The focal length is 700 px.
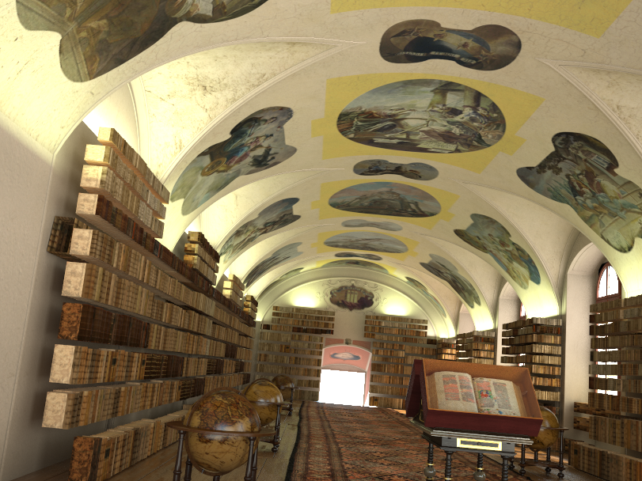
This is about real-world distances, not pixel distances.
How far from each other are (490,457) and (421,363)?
30.5 feet

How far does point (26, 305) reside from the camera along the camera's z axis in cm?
878

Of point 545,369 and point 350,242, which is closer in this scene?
point 545,369

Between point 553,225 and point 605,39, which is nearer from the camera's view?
point 605,39

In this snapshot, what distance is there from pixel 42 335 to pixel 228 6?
17.1 feet

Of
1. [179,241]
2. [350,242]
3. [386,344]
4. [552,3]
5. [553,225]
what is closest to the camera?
[552,3]

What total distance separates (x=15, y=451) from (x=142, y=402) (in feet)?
13.3

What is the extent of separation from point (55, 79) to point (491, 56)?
7564 millimetres

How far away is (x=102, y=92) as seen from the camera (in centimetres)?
953

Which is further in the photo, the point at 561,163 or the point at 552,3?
the point at 561,163

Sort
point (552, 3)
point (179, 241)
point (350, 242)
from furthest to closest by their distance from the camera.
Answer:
point (350, 242)
point (179, 241)
point (552, 3)

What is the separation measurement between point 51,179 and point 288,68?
504cm

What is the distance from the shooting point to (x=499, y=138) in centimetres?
1601

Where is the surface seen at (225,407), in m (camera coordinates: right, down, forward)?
(-1.08, 1.88, 7.97)

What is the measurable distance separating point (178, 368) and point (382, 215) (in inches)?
468

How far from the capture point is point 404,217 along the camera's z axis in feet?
84.5

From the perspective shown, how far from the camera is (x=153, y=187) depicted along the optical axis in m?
12.3

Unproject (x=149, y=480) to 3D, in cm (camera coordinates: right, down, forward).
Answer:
(-241, 337, 990)

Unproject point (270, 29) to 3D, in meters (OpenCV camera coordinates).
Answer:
(-0.79, -3.29, 10.90)

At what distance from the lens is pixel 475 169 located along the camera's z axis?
1849cm

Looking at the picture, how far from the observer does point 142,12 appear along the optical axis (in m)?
8.76

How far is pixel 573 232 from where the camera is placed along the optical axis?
68.0 ft

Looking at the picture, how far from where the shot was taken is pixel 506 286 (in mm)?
28569
